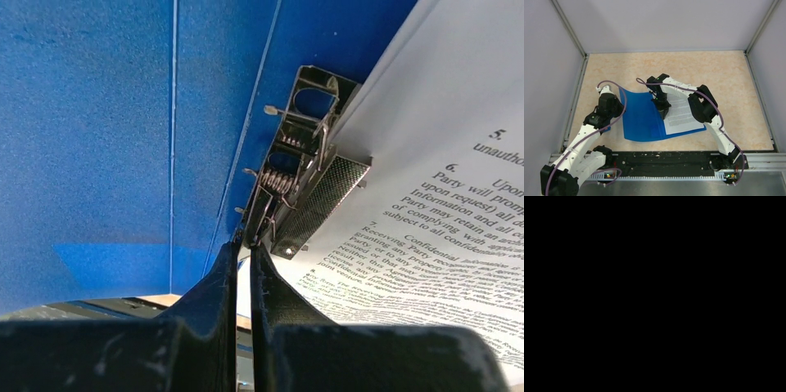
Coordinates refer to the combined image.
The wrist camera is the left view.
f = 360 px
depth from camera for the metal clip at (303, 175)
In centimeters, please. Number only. 9.7
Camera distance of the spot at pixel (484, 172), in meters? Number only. 0.082
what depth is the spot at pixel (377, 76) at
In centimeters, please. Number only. 6.6
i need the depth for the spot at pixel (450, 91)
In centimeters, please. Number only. 6.5
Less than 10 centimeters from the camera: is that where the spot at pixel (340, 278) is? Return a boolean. False
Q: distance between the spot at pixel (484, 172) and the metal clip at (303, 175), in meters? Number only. 0.043
